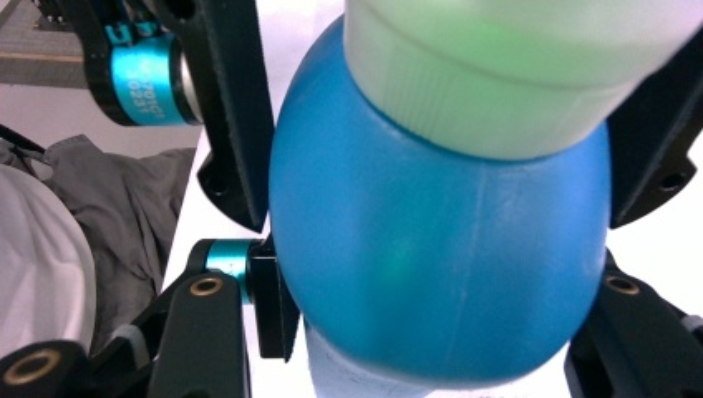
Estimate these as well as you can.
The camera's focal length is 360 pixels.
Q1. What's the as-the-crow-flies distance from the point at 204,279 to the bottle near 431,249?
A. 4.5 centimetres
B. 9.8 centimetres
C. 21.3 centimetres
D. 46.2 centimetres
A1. A

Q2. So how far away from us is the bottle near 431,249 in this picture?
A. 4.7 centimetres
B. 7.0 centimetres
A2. A

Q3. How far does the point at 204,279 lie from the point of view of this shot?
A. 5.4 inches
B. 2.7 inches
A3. B

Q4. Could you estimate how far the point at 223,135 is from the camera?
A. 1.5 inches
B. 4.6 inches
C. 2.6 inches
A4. C

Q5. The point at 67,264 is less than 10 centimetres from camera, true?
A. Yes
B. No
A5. B

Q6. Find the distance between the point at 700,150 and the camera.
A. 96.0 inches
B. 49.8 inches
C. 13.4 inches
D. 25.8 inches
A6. C

